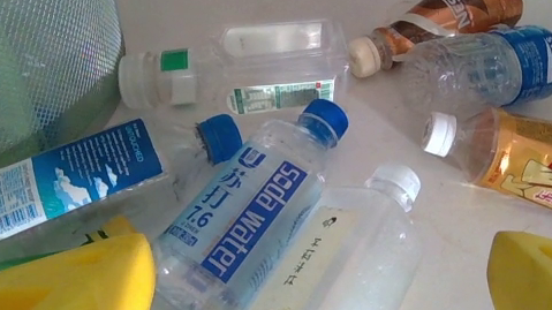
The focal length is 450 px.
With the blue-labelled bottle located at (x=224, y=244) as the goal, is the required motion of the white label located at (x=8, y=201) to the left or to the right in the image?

right

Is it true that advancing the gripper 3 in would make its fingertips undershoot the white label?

yes

